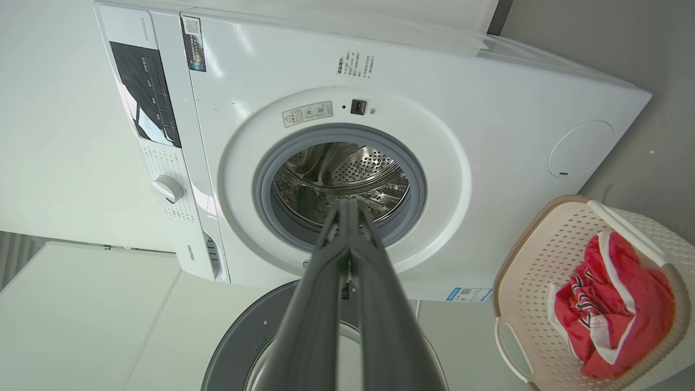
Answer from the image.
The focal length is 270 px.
Input: Quick one: depth of pixel (221, 115)?
Options: 409 millimetres | 224 millimetres
Output: 409 millimetres
Input: Does pixel (171, 215) fall at a range of less than 260 millimetres from the camera?
Options: No | Yes
Output: No
Input: What depth does the camera see pixel (482, 125) at?
Options: 654 millimetres | 417 millimetres
Output: 417 millimetres
Input: Please determine how far apart pixel (186, 59) and pixel (231, 166) are.
Options: 105 millimetres | 183 millimetres
Output: 183 millimetres
Input: depth from camera for pixel (186, 59)
Options: 1364 millimetres | 358 millimetres | 2664 millimetres | 699 millimetres
Output: 358 millimetres
Input: does pixel (323, 39) exceed 600 millimetres in distance from the camera
Options: Yes | No
Output: No
Input: Distance from pixel (221, 115) to pixel (171, 215)?
Options: 283 millimetres | 1190 millimetres | 581 millimetres | 2438 millimetres
Output: 283 millimetres
